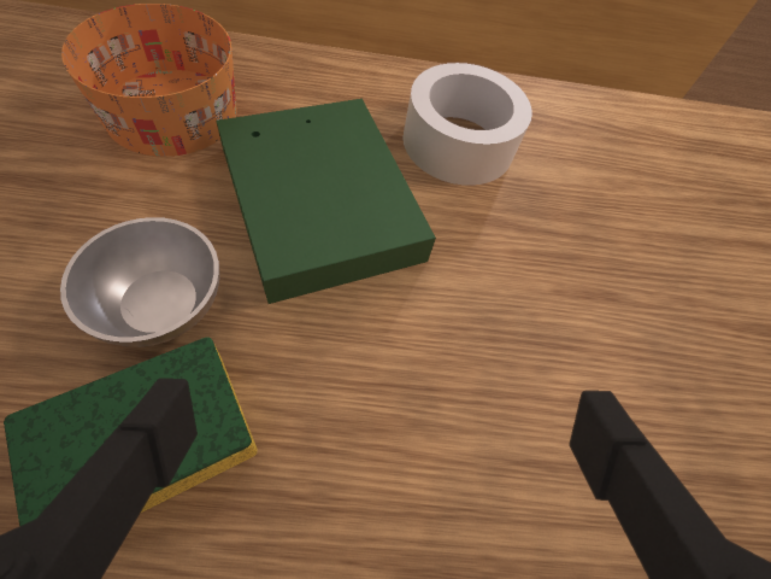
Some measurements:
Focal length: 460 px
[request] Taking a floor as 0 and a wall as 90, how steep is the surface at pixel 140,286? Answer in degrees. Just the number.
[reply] 1
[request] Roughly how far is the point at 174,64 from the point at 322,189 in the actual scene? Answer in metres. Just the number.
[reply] 0.228
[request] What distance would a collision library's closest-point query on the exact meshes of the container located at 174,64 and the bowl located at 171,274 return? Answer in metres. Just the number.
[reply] 0.095
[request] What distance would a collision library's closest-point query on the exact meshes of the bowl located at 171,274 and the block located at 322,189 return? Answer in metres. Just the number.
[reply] 0.025
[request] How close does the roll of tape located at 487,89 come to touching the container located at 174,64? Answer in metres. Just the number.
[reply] 0.152
